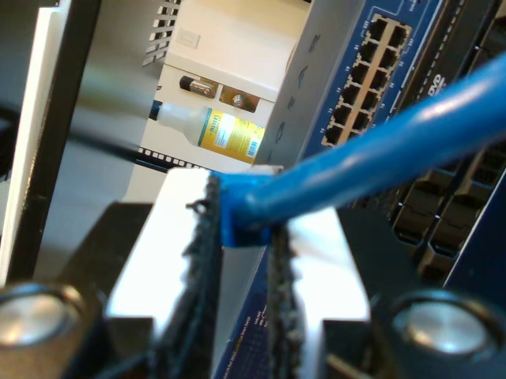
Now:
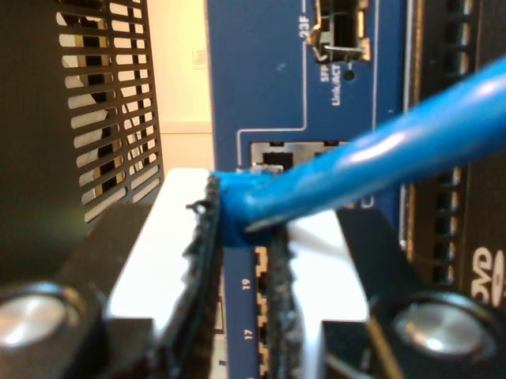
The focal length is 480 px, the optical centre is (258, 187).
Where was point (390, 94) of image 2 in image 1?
[430, 24]
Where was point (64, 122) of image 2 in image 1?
out of view
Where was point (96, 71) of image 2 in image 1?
out of view
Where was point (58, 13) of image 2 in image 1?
out of view
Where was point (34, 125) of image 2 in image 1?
out of view
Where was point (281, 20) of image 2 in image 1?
out of view
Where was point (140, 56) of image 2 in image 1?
out of view
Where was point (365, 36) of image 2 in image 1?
out of view
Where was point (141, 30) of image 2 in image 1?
out of view
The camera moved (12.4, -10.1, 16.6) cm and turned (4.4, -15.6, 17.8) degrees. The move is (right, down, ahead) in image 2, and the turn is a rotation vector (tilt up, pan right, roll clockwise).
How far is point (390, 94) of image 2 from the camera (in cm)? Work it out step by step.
In image 1: (430, 24)
Lens distortion: small
Corrected for the turn = (430, 24) rotated by (-4.4, 15.6, -17.8) degrees = (525, -25)
Shift in x = 525 − 390 = 135 px
Pixels from centre = 525 − 258 = 267 px
Depth = (focal length × move right − pixels from centre × move ahead) / shift = (480 × 12.4 − 267 × 16.6) / 135 = (5952 − 4432.2) / 135 = 1519.8 / 135 = 11.3 cm
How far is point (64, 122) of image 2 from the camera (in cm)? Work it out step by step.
In image 1: out of view, so can't triangulate
Depth ≈ 34.9 cm
